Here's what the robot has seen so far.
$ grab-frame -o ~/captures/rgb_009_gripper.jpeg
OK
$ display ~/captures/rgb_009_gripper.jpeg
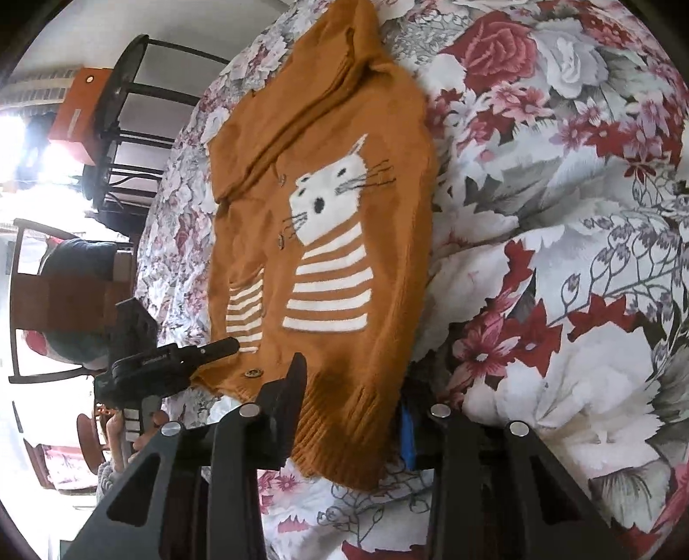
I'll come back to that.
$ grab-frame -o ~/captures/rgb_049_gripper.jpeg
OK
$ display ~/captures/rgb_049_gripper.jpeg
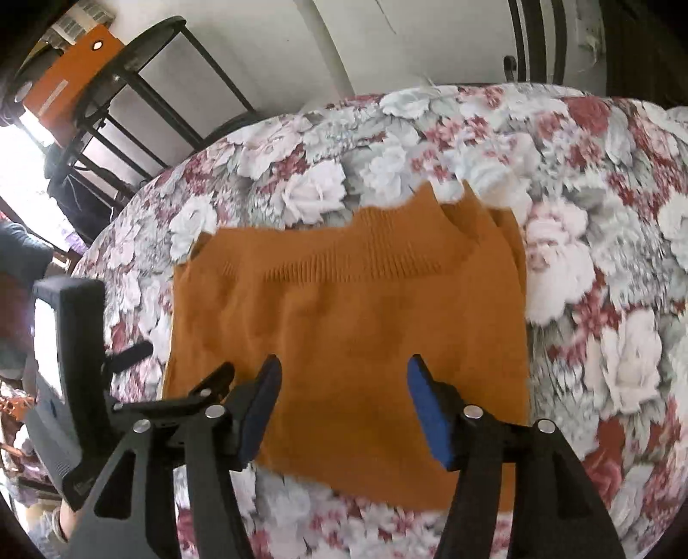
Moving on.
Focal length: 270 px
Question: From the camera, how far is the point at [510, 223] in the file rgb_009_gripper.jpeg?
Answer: 3.8 in.

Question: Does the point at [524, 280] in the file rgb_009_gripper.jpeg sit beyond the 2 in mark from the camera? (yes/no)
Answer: Yes.

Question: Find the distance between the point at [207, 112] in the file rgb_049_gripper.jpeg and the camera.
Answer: 23.9 in.

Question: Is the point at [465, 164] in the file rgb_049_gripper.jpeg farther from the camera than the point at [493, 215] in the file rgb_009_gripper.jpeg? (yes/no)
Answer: Yes.

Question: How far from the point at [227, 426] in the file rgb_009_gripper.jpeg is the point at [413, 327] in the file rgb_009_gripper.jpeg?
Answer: 2.8 in.

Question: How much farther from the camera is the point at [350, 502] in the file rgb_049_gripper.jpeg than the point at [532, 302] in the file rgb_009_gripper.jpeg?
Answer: 2.5 in.

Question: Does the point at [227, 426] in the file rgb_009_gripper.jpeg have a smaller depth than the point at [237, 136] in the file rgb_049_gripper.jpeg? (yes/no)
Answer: Yes.

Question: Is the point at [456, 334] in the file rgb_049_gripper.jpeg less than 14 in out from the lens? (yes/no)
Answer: Yes.

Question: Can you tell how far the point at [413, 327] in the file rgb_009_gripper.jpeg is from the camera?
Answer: 3.7 in.

